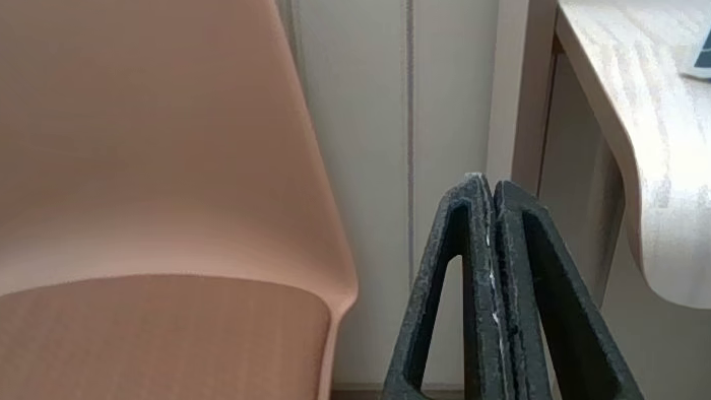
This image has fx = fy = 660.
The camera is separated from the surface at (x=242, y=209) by 69 centimetres.
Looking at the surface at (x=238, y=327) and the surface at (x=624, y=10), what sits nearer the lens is the surface at (x=624, y=10).
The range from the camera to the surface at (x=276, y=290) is 67 centimetres.
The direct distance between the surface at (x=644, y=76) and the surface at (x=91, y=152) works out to 51 centimetres.
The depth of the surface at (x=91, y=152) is 65 centimetres.
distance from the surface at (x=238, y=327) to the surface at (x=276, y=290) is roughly 5 centimetres
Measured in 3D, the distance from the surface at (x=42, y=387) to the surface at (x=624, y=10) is 56 centimetres.
